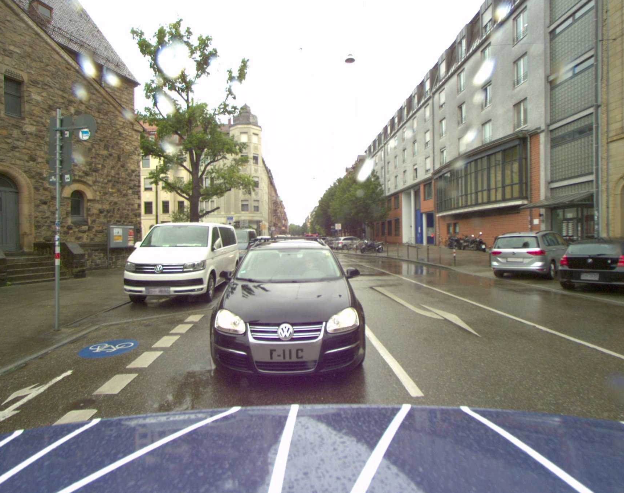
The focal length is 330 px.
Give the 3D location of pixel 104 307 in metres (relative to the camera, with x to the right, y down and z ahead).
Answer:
(-4.79, 1.40, 7.39)

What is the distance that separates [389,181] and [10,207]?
151 feet

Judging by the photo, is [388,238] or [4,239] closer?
[4,239]

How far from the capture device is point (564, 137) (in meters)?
18.2

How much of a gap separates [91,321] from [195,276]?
2113 millimetres

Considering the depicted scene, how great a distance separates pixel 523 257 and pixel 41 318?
13484mm

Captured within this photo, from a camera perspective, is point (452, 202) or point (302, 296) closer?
point (302, 296)

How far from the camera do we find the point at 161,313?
711 centimetres

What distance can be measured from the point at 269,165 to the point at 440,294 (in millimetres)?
69942

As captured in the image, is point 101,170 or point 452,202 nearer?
point 101,170

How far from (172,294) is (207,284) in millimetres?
790

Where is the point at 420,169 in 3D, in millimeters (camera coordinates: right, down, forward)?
(12067, -8725, 37818)

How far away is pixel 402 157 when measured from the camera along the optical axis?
144ft

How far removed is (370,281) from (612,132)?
13.3 m

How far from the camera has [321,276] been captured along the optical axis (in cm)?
623

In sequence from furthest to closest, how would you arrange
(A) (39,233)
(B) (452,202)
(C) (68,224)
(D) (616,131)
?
(B) (452,202) > (D) (616,131) > (C) (68,224) > (A) (39,233)

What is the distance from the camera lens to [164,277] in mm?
6860

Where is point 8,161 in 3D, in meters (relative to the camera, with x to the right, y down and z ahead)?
(-10.43, -2.91, 10.73)

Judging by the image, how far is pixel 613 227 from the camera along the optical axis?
50.5 ft

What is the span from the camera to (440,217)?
3287 cm

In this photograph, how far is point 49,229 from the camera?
1195cm

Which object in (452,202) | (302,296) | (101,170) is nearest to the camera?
(302,296)

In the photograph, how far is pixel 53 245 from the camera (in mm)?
12122
